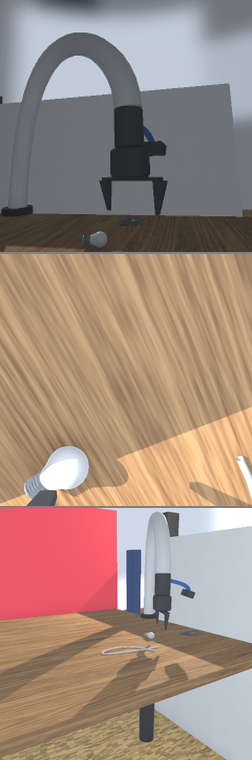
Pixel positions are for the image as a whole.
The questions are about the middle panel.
Q1. What's the distance from the claw tips to the bulb at 59,472? (in millimeters) A rough figure will do.
A1. 68

